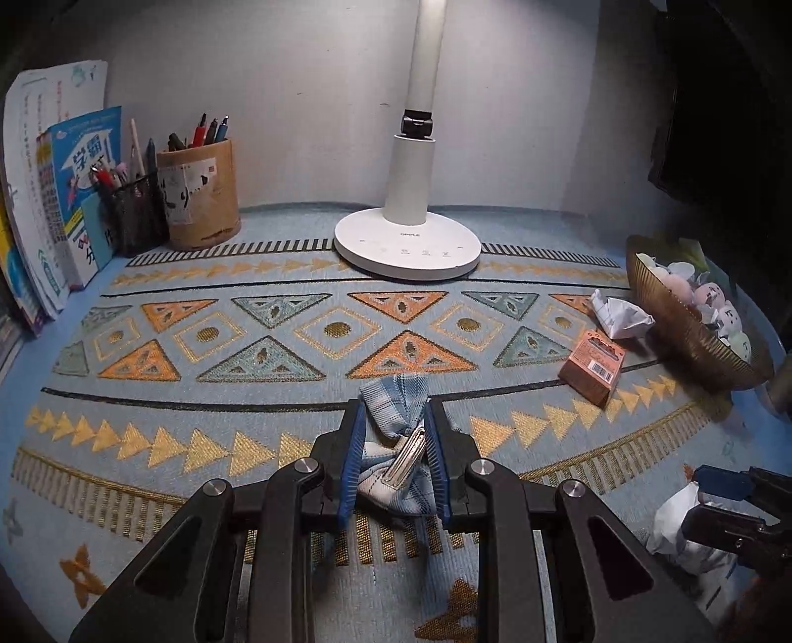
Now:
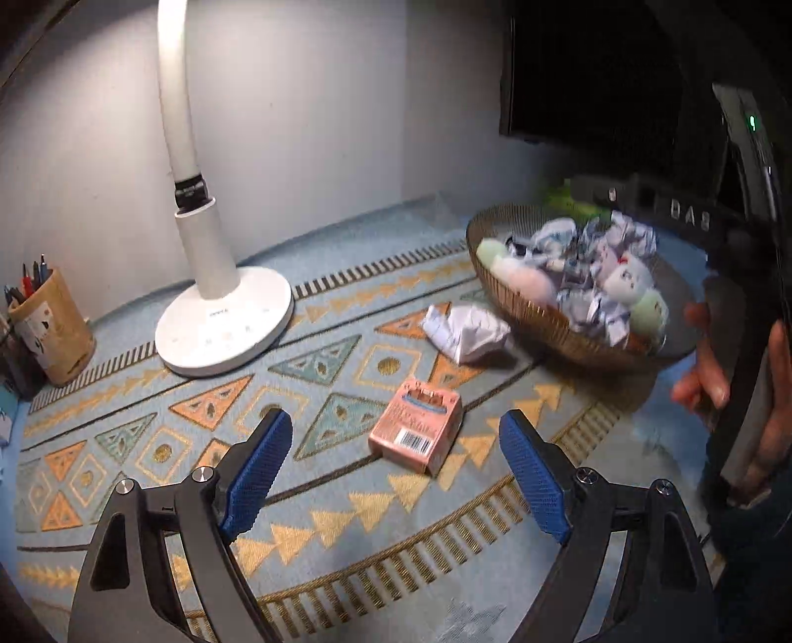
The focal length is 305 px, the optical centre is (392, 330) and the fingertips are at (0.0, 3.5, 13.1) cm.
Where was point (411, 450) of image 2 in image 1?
[600, 376]
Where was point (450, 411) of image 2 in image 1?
[620, 361]
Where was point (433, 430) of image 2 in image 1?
[612, 368]
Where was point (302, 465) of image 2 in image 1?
[502, 372]
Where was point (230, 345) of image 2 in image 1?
[428, 261]
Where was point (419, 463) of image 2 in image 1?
[603, 389]
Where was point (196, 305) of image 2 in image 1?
[383, 223]
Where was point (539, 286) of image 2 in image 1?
[685, 289]
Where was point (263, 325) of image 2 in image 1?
[459, 257]
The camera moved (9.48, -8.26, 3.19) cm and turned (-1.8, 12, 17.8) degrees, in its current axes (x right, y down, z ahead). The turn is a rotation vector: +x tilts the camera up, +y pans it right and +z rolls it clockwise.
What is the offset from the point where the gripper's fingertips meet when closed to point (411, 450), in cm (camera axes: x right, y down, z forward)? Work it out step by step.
Match in image 1: (600, 376)
Lens distortion: too large to triangulate
Depth by eye ≈ 16.6 cm
Right of the camera ≈ 1.1 cm
Down from the camera ≈ 6.9 cm
Offset = (right, down, depth) - fingertips = (1.1, 6.9, 16.6) - (0.0, 3.5, 13.1) = (1.1, 3.4, 3.5) cm
Between the fingers? no
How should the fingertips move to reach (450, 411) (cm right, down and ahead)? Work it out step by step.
Match in image 1: (620, 361)
Lens distortion: too large to triangulate
Depth by eye ≈ 18.5 cm
Right of the camera ≈ 3.6 cm
Down from the camera ≈ 5.1 cm
Offset = (right, down, depth) - fingertips = (3.6, 5.1, 18.5) - (0.0, 3.5, 13.1) = (3.6, 1.6, 5.4) cm
Between the fingers? no
